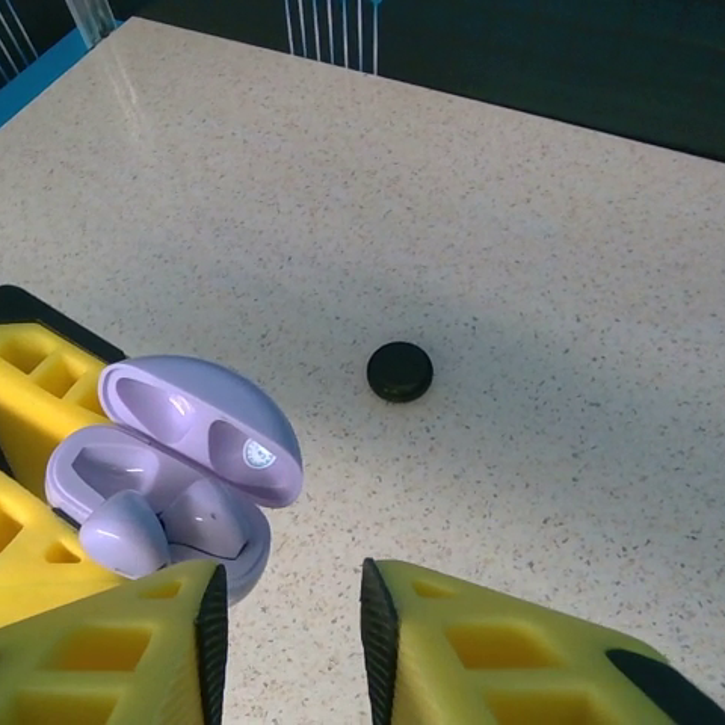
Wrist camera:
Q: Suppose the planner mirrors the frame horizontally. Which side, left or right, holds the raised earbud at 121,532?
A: right
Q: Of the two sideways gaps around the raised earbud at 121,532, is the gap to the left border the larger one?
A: no
